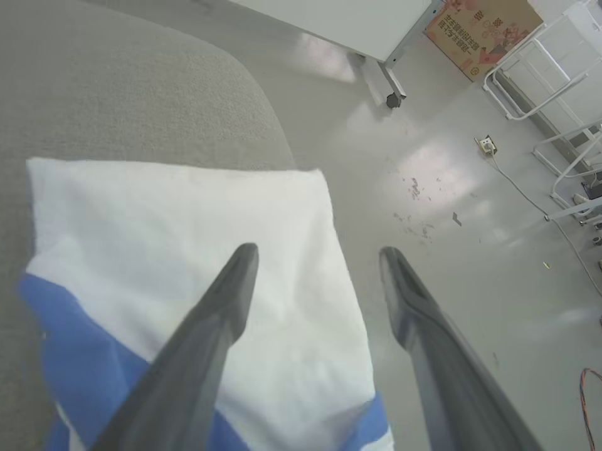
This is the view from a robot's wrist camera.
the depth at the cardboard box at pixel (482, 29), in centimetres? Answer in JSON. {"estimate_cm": 193.0}
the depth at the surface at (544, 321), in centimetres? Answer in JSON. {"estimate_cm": 117.3}
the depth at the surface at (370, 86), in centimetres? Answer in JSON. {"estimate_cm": 134.6}
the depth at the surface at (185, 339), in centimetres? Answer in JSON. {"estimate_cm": 7.2}
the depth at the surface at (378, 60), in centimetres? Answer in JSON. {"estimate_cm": 123.0}
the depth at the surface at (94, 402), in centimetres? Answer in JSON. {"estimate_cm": 12.1}
